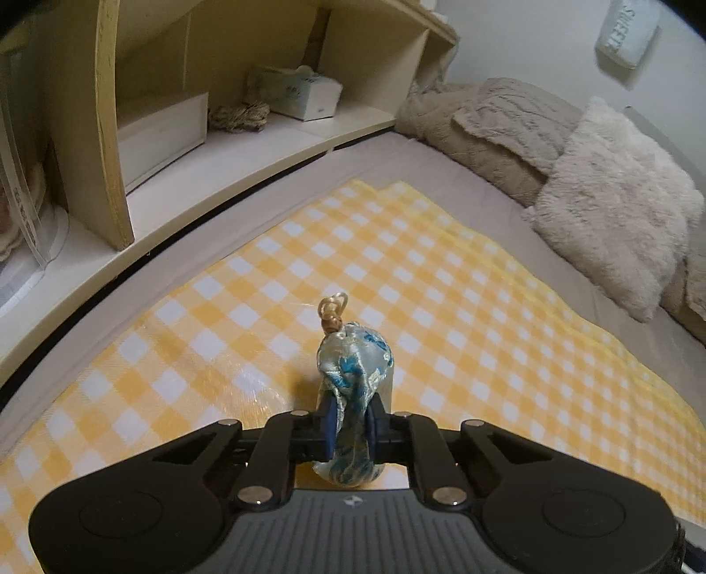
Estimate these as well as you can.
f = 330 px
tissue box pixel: x=300, y=94
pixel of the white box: x=163, y=132
